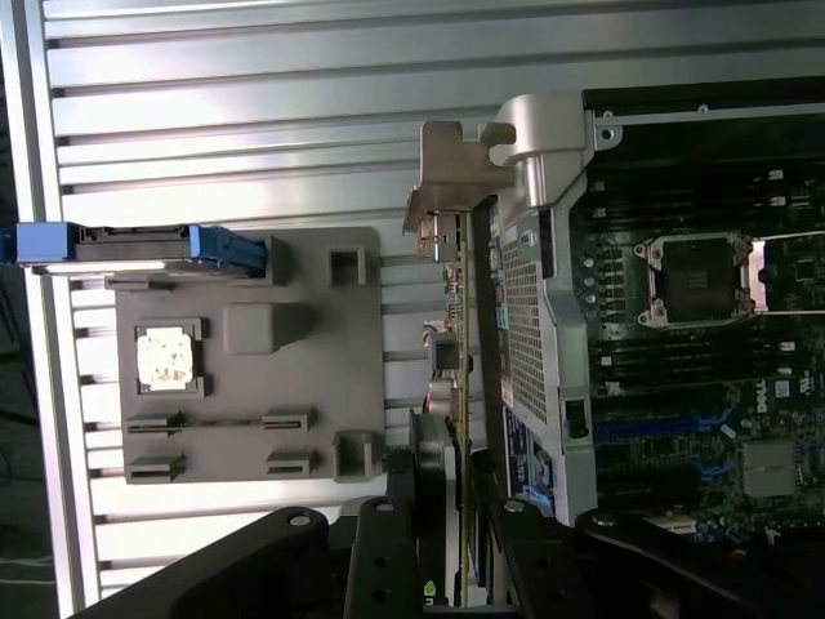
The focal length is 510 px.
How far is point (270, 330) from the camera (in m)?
0.28
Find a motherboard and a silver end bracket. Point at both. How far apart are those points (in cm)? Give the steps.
Motherboard: at (696, 387), depth ~ 41.2 cm
Silver end bracket: at (451, 167), depth ~ 12.7 cm
Offset across the image ~ 24.3 cm
Depth offset = 41.2 - 12.7 = 28.5 cm
Straight-line distance = sqrt(offset across the image**2 + depth offset**2) = sqrt(24.3**2 + 28.5**2) = 37.5 cm
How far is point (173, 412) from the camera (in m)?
0.42
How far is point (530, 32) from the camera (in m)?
0.42
